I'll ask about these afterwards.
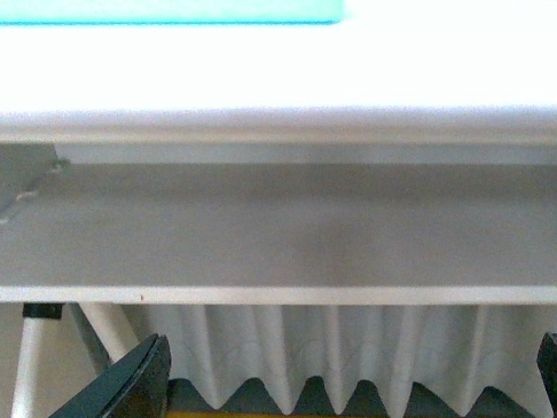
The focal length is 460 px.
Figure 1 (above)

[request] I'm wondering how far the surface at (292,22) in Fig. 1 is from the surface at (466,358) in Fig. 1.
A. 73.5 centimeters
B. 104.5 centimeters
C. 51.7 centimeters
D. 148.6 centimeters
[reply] A
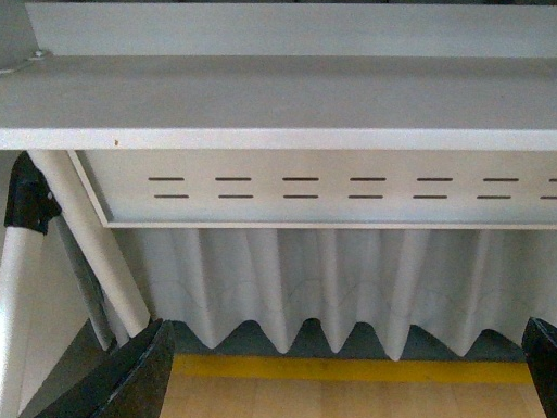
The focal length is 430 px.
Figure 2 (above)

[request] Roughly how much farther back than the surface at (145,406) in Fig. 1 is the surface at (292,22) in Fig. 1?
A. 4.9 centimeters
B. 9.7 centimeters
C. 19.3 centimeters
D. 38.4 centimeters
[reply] C
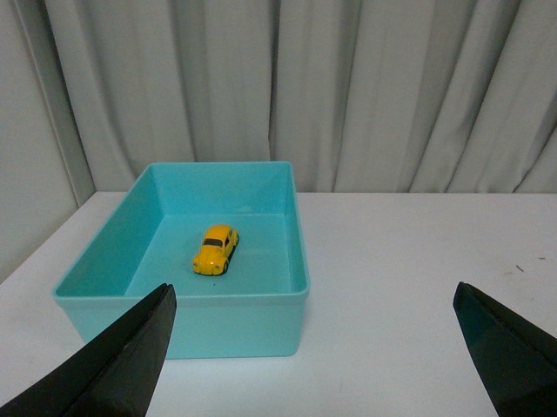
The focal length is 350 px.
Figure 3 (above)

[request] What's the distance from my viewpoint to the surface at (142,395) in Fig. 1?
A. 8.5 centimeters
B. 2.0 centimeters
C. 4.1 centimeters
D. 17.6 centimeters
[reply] A
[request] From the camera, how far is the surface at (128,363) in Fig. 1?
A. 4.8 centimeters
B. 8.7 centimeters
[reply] B
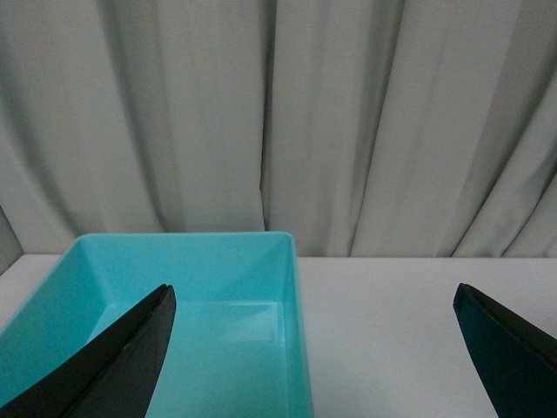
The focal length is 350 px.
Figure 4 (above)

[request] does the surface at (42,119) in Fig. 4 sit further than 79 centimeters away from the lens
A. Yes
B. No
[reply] B
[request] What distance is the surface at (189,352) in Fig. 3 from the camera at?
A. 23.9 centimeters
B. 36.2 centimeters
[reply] B
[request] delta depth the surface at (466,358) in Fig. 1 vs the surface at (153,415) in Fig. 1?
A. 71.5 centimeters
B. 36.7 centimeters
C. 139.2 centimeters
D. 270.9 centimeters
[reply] A
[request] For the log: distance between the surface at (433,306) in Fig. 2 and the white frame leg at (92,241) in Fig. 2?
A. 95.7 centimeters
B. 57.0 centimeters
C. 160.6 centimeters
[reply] B
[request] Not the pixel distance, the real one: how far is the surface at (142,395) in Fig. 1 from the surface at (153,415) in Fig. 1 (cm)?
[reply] 0.8 centimeters
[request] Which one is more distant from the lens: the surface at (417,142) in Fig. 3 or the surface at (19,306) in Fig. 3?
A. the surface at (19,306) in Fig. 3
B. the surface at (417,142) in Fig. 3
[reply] B
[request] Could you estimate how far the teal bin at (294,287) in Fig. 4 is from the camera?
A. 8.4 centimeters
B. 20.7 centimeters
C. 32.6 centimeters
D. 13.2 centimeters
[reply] C
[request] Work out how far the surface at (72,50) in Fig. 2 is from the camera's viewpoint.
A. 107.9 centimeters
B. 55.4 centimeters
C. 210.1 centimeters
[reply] B
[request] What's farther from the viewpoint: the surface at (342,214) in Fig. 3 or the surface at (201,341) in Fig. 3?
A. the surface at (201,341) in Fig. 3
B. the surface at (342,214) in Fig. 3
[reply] B
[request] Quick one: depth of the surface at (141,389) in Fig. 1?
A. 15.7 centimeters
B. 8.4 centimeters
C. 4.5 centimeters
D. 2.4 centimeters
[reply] B
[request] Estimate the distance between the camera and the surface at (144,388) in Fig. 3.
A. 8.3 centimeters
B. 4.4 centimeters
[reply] A
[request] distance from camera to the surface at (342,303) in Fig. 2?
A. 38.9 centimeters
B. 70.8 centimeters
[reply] B
